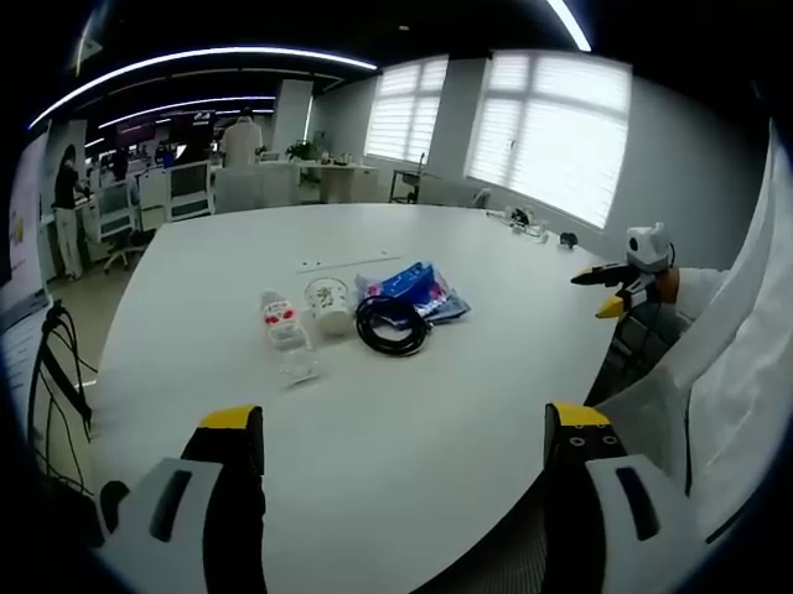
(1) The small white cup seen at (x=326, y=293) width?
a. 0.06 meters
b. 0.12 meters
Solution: a
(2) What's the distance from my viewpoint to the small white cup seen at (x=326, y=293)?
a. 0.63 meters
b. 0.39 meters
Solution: b
